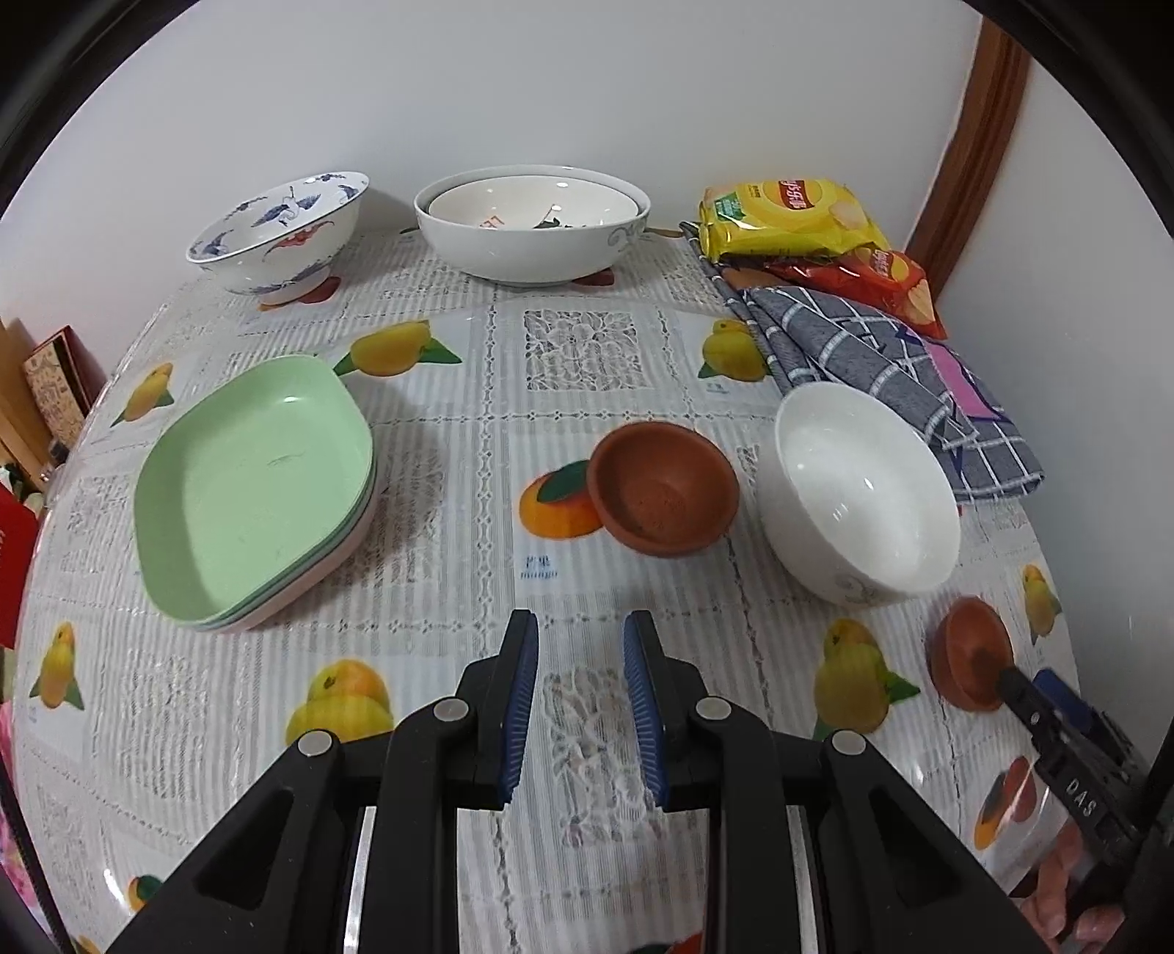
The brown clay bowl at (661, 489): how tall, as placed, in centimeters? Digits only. 2.9
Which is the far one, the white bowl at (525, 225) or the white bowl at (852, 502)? white bowl at (525, 225)
